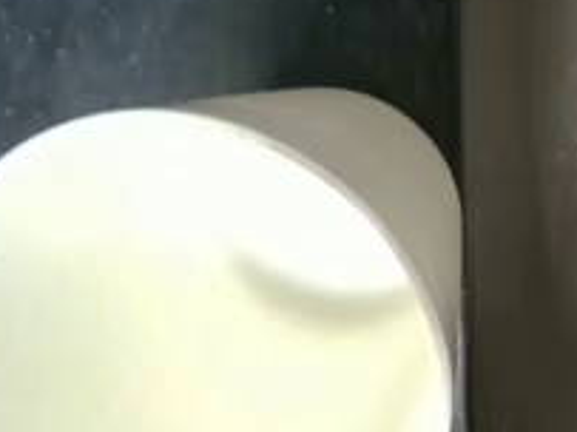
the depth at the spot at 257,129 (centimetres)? 12 centimetres.
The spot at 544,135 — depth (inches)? 14 inches.
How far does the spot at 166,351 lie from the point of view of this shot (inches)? 7 inches.
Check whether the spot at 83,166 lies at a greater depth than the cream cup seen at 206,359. Nope.
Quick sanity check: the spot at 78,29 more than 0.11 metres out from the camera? Yep.
